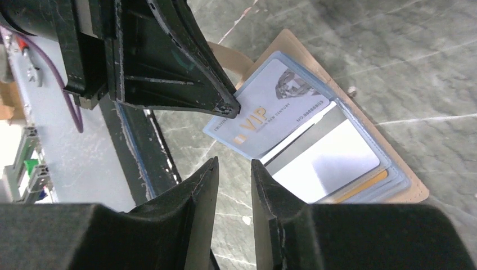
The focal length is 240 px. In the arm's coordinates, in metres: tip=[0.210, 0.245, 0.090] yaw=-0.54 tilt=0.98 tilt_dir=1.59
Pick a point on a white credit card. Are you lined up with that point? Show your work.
White credit card: pixel (280, 101)
Where the gripper would land if lowered vertically: (288, 150)
Gap right in the picture ≈ 0.007 m (as if seen from straight overhead; perspective puts the point's pixel left of the landing spot)
Gap up in the picture ≈ 0.039 m
Picture right, in the arm's axes = (cos(yaw), sin(yaw)) = (cos(-0.54), sin(-0.54)) = (0.858, -0.514)
Picture up, in the arm's axes = (-sin(yaw), cos(yaw)) = (0.514, 0.858)
Move = gap right * picture right + gap up * picture up = 0.007 * (0.858, -0.514) + 0.039 * (0.514, 0.858) = (0.026, 0.030) m
New position = tip + move = (0.210, 0.245) + (0.026, 0.030) = (0.236, 0.275) m
Length of the move = sqrt(0.026^2 + 0.030^2) = 0.040 m
Lined up (within 0.02 m)? 0.040 >= 0.02, so no
